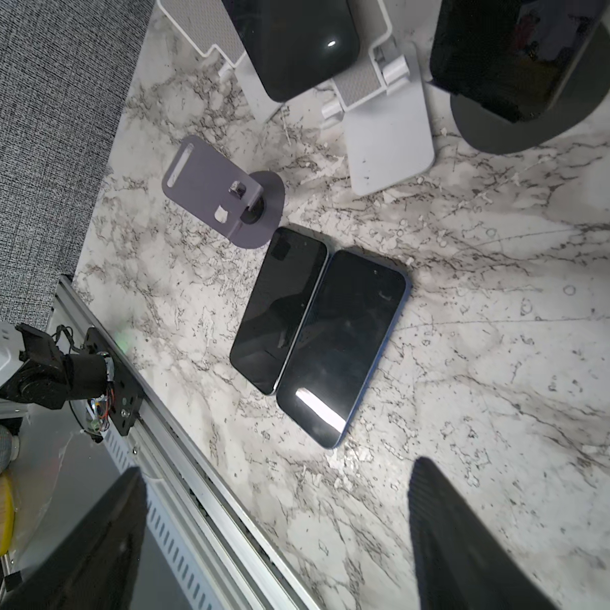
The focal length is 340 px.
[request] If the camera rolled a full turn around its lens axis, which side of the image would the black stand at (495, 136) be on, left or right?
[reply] right
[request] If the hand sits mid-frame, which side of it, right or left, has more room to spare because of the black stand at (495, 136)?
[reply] left
